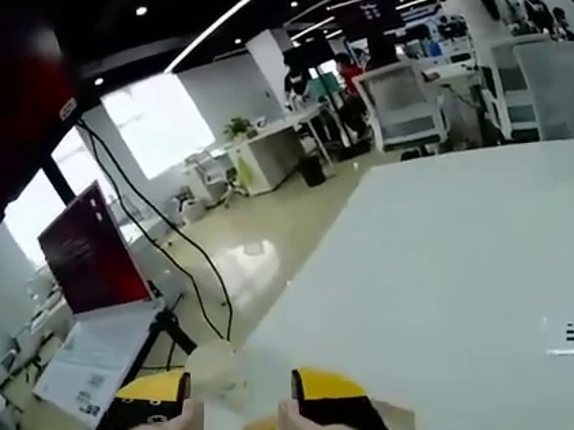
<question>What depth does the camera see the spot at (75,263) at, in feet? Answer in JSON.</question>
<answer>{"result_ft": 1.6}</answer>
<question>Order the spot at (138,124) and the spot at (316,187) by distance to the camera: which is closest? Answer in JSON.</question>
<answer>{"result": "spot at (316,187)"}</answer>
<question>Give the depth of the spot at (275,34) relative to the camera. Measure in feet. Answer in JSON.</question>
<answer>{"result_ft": 16.4}</answer>
